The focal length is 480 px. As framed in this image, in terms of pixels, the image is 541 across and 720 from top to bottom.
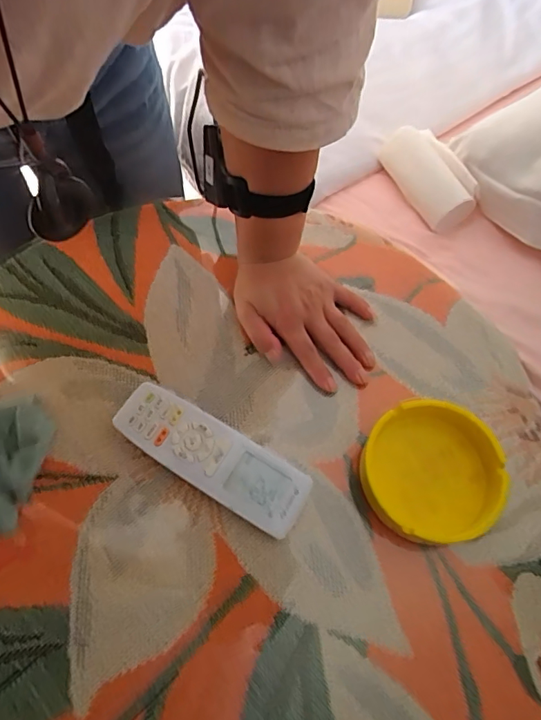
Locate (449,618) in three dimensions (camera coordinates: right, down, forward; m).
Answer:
(0.127, 0.184, 0.345)

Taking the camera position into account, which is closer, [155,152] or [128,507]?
[128,507]

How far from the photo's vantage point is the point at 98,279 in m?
0.47

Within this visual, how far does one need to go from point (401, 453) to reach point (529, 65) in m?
0.65

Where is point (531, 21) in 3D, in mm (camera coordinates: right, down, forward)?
(411, -532, 753)

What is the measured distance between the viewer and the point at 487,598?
1.145 ft

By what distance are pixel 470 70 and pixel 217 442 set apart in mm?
661

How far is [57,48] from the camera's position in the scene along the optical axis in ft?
0.71

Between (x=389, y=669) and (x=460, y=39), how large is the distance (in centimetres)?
83.0

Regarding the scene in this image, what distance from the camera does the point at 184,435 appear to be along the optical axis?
14.73 inches

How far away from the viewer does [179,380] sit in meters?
0.42

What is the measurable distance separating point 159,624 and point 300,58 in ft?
1.24

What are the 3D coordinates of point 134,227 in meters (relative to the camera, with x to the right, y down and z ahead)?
(-0.140, -0.137, 0.495)

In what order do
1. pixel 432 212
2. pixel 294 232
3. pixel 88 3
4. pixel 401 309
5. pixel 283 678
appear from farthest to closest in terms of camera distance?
pixel 432 212, pixel 401 309, pixel 294 232, pixel 283 678, pixel 88 3

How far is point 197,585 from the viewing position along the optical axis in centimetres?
35.1

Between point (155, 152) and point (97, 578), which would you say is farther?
point (155, 152)

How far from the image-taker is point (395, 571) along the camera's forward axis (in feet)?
1.16

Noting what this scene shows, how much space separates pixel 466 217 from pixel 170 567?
473 millimetres

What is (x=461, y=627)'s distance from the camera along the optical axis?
1.122 feet

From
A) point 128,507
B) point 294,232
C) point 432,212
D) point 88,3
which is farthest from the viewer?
point 432,212

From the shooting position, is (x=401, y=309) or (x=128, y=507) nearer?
(x=128, y=507)

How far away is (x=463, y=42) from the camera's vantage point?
722 mm

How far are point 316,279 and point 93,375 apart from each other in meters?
0.22
